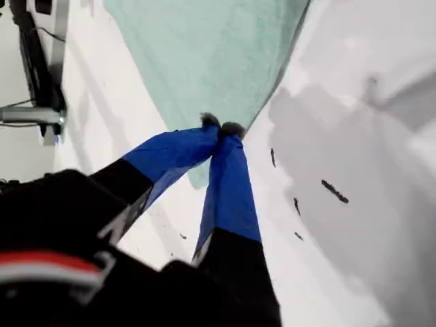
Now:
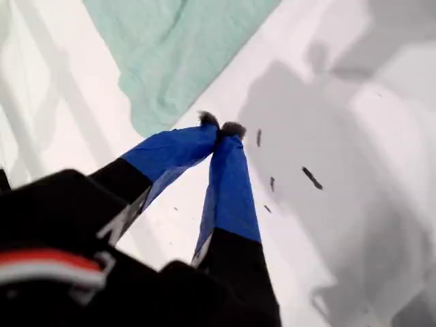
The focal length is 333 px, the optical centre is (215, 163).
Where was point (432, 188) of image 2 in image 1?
out of view
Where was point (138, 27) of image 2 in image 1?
[166, 82]
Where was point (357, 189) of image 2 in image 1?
[385, 194]
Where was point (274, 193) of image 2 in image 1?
[300, 215]
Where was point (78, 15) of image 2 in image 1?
[124, 86]
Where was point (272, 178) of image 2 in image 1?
[295, 200]
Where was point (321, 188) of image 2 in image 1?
[346, 202]
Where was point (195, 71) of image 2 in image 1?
[211, 106]
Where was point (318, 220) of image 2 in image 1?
[351, 239]
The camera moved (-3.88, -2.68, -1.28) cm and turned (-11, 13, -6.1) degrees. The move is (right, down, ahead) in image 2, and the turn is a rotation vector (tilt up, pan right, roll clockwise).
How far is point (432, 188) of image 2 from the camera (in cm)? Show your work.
Match in image 1: out of view, so can't triangulate
Depth by eye ~ 17.1 cm
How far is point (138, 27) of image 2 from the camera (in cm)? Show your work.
Match in image 1: (166, 82)
Lens distortion: small
Corrected for the turn = (166, 82) rotated by (11, -13, 6.1) degrees = (92, -8)
Disparity in x = 92 - 138 = -46 px
Pixels from centre = 92 - 215 = -123 px
Depth = (focal length * move right - pixels from centre * move ahead) / disparity = (333 * (-3.88) - (-123) * (-1.28)) / (-46) = (-1292.04 - 157.44) / (-46) = -1449.48 / (-46) = 31.5 cm
